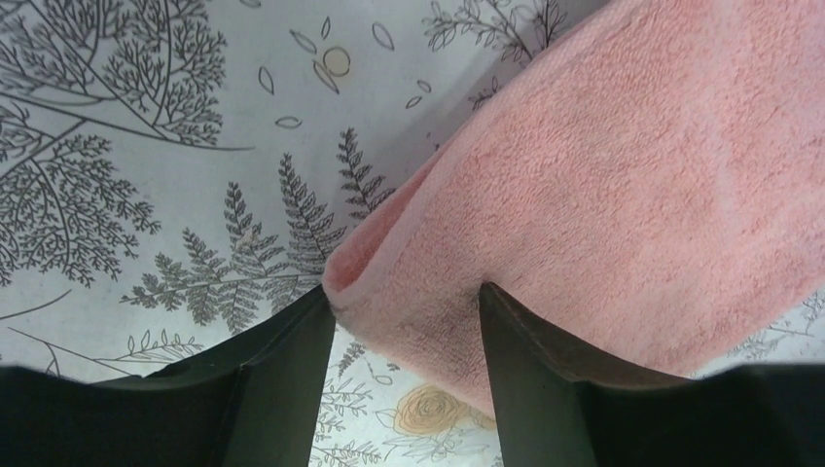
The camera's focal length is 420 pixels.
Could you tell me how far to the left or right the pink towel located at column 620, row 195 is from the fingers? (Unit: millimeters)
right: 73 millimeters
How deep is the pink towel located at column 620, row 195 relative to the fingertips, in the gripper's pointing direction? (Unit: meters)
0.023 meters
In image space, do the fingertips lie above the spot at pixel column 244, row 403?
yes
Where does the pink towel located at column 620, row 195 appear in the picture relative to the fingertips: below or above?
above
